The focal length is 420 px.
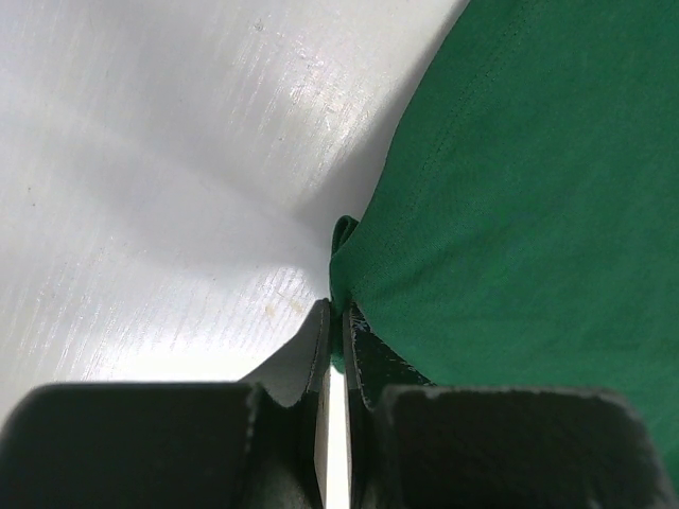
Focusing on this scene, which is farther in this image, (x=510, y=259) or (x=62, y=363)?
(x=510, y=259)

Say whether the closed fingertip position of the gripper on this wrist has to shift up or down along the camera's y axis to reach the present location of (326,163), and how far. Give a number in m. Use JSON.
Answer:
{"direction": "up", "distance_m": 0.052}

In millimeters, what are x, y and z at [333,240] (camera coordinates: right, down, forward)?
(-2, -9, 160)

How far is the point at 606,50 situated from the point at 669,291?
130mm

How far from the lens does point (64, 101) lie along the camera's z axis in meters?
0.123

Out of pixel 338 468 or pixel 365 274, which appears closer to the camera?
pixel 365 274

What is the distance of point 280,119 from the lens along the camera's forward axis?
0.454 ft

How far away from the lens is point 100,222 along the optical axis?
13.9 centimetres

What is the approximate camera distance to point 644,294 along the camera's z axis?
0.209 meters

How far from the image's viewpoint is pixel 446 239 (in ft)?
0.559

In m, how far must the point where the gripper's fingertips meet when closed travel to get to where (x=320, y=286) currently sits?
0.021

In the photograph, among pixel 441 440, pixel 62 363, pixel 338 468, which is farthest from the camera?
pixel 338 468

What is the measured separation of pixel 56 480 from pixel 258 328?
141 millimetres

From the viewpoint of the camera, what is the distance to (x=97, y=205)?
0.137 meters

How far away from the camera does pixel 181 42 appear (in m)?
0.123

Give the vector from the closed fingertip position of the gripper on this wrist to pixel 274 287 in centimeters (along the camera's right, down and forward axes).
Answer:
(-2.4, -0.7, 1.5)

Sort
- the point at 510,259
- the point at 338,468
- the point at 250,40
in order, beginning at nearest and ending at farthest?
the point at 250,40
the point at 510,259
the point at 338,468

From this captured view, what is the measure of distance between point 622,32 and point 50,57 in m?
0.191

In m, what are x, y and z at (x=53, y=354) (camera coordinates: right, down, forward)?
(-0.107, 0.034, 0.156)

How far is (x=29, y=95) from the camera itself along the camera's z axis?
12.0 cm

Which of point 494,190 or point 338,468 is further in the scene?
point 338,468

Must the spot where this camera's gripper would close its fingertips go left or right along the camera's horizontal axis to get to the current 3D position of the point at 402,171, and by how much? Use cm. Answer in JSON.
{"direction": "right", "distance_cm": 2.6}

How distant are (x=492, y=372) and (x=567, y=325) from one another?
4.5 cm

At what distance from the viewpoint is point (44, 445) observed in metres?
0.031

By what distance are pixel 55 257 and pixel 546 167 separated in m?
0.189

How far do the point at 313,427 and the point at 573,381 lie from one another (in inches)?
8.33

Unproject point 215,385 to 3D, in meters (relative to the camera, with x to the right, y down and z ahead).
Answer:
(-0.010, 0.010, 0.034)
